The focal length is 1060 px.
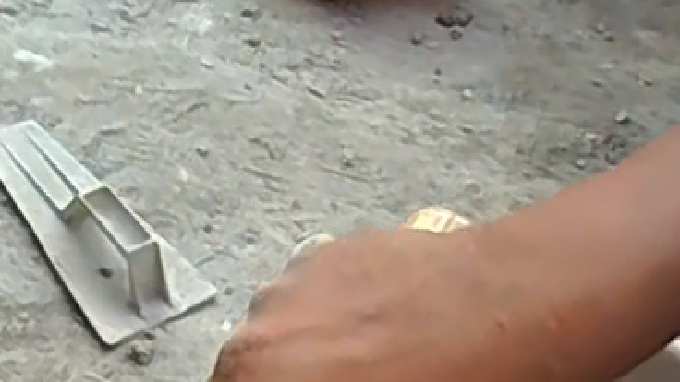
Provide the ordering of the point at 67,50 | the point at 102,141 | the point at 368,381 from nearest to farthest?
1. the point at 368,381
2. the point at 102,141
3. the point at 67,50

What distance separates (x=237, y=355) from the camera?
303mm

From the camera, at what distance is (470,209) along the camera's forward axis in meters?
1.14

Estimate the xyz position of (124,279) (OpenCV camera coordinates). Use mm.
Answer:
(-192, 79, 942)

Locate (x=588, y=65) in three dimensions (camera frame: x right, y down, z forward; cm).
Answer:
(31.8, -16.2, 139.5)

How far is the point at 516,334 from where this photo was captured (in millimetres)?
287

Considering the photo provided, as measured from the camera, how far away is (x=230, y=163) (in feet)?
3.68

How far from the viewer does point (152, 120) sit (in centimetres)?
114.4

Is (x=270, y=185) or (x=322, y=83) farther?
(x=322, y=83)

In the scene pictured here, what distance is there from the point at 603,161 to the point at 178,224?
507 mm

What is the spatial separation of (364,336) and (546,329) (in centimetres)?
4.8

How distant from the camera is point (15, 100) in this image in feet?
3.73

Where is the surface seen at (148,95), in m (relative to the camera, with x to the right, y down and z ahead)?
(-0.216, -0.108, 1.186)

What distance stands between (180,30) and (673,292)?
115.3cm

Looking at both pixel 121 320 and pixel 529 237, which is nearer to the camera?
pixel 529 237

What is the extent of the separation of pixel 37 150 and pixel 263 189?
0.23 m

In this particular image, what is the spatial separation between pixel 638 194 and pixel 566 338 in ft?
0.16

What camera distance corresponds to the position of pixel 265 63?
1.30 metres

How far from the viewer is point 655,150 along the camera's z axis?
0.32 meters

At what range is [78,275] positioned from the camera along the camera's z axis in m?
0.95

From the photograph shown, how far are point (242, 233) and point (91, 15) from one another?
0.52 metres

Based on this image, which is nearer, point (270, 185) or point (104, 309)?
point (104, 309)

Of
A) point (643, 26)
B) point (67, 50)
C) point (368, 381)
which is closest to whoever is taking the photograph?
point (368, 381)
